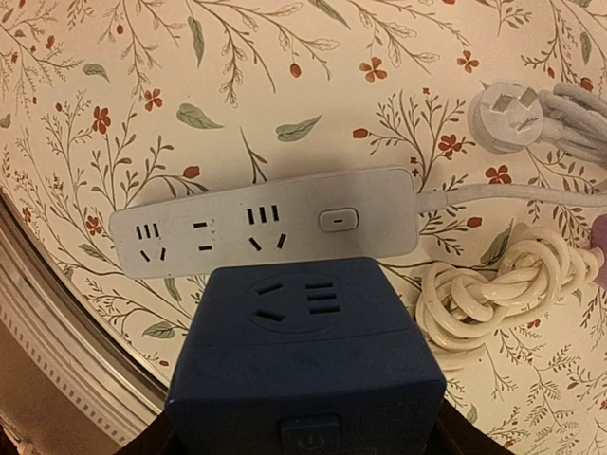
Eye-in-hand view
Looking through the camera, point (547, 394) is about 19 centimetres away.
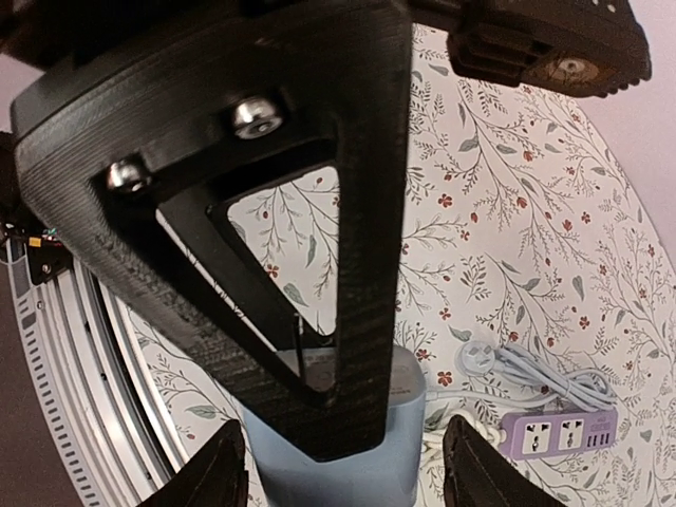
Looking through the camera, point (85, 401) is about 31 centimetres away.
